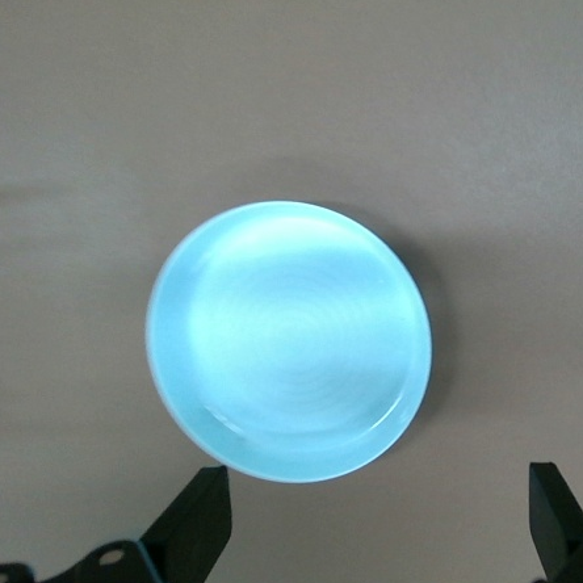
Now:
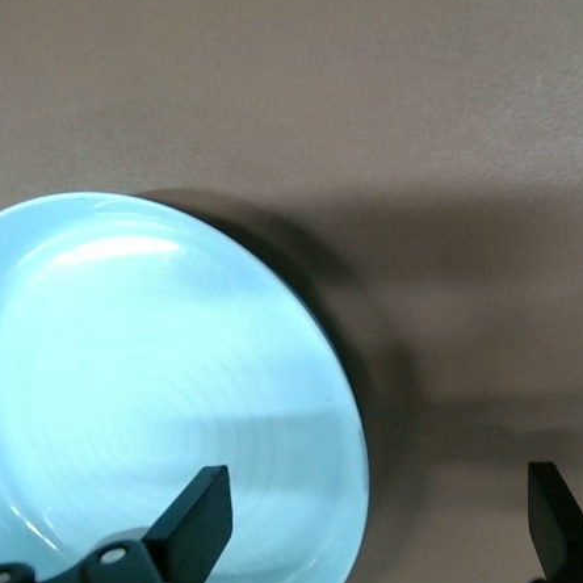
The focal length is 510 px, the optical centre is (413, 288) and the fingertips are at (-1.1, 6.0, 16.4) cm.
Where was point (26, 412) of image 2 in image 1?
[213, 332]
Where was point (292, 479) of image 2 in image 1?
[377, 374]
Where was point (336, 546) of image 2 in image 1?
[400, 408]
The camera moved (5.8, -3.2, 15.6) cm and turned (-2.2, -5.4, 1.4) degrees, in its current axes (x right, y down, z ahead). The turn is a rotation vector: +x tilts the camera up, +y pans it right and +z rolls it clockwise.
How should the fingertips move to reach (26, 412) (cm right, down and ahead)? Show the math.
Same point in image 1: (213, 332)
Lens distortion: small
With the camera's turn undone = (213, 332) rotated by (2.2, 5.4, -1.4) degrees = (268, 315)
Disparity in x = 268 - 26 = 242 px
Pixels from centre = 268 - 413 = -145 px
Depth = (focal length · move right - pixels from centre · move ahead) / disparity = (510 · 5.8 - (-145) · 15.6) / 242 = (2958 - (-2262)) / 242 = 5220 / 242 = 21.6 cm
Right of the camera ≈ -16.6 cm
Down from the camera ≈ 5.4 cm
Offset = (right, down, depth) - fingertips = (-16.6, 5.4, 21.6) - (-1.1, 6.0, 16.4) = (-15.5, -0.6, 5.2) cm
Between the fingers? no
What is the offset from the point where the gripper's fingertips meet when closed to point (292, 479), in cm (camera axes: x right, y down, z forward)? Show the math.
Same point in image 1: (377, 374)
Lens distortion: small
With the camera's turn undone = (377, 374) rotated by (2.2, 5.4, -1.4) degrees = (427, 354)
Disparity in x = 427 - 292 = 135 px
Pixels from centre = 427 - 413 = 14 px
Depth = (focal length · move right - pixels from centre · move ahead) / disparity = (510 · 5.8 - 14 · 15.6) / 135 = (2958 - 218.4) / 135 = 2739.6 / 135 = 20.3 cm
Right of the camera = (x - centre x) · depth / focal length = (292 - 413) · 20.3 / 510 = -4.8 cm
Down from the camera = (y - centre y) · depth / focal length = (479 - 288) · 20.3 / 510 = 7.6 cm
Offset = (right, down, depth) - fingertips = (-4.8, 7.6, 20.3) - (-1.1, 6.0, 16.4) = (-3.7, 1.6, 3.9) cm
Between the fingers? no
